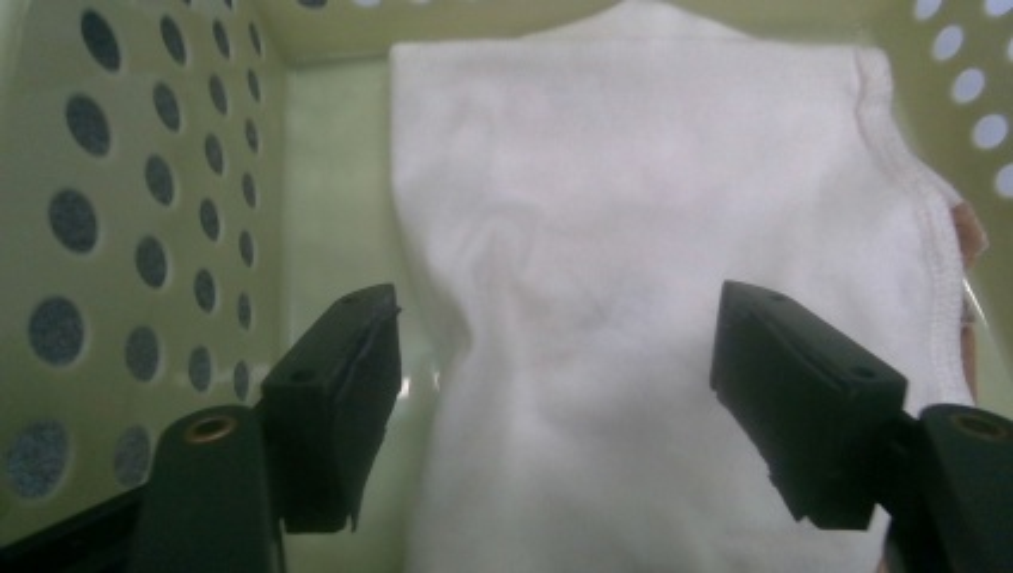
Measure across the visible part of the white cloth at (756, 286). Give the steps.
True span ≈ 12.8 cm
Edges: (424, 300), (961, 278)
Apparent span = √((961 - 424)² + (300 - 278)²) = 537 px
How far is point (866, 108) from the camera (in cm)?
14.3
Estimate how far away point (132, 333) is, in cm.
7.7
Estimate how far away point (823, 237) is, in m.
0.129
